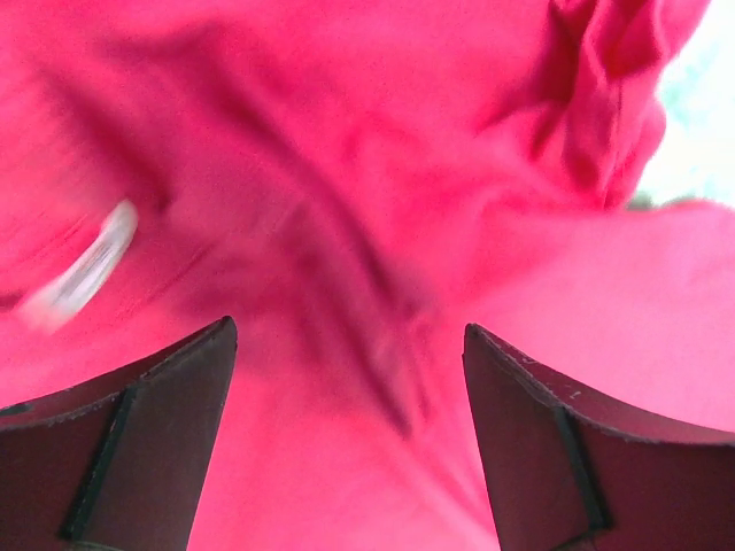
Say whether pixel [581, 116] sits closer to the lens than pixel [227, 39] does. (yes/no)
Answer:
No
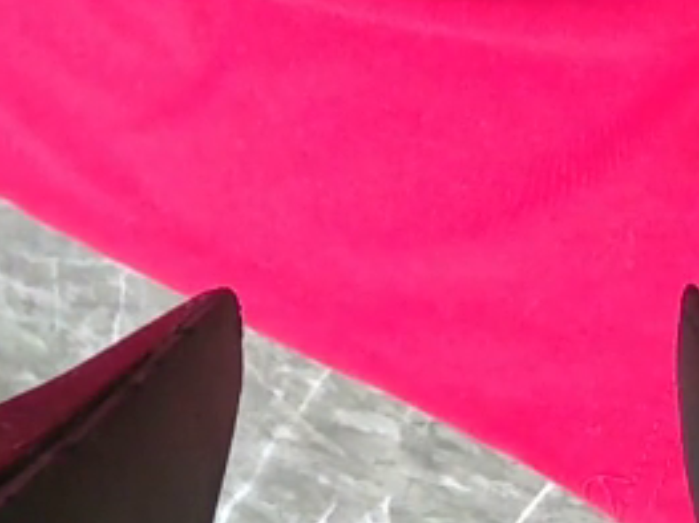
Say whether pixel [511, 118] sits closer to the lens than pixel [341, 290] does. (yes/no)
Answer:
Yes
